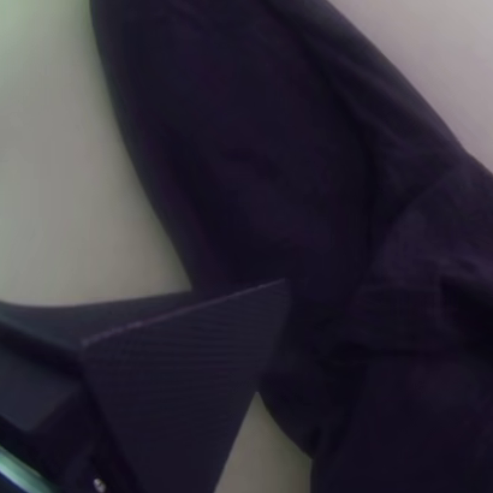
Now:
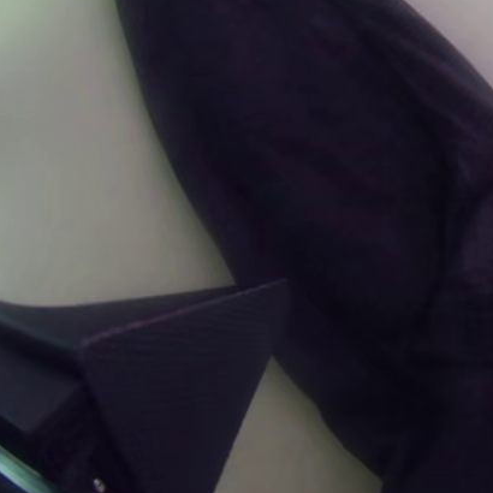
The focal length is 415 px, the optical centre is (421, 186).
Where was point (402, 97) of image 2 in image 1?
[340, 112]
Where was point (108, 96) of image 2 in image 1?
[83, 112]
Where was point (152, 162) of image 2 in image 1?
[120, 172]
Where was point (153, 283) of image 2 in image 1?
[119, 280]
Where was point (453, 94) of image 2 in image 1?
[387, 107]
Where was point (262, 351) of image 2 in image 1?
on the gripper
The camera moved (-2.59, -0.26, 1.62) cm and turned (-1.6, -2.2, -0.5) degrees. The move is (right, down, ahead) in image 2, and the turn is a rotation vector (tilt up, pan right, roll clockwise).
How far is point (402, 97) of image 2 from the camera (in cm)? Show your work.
Match in image 1: (340, 112)
Lens distortion: small
Corrected for the turn = (340, 112) rotated by (1.6, 2.2, 0.5) degrees = (357, 100)
Parallax in x = 357 - 402 = -45 px
Pixels from centre = 357 - 421 = -64 px
Depth = (focal length × move right - pixels from centre × move ahead) / parallax = (415 × (-2.59) - (-64) × 1.62) / (-45) = (-1074.85 - (-103.68)) / (-45) = -971.17 / (-45) = 21.6 cm
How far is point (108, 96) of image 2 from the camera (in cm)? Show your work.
Match in image 1: (83, 112)
Lens distortion: too large to triangulate
Estimated depth ≈ 19.8 cm
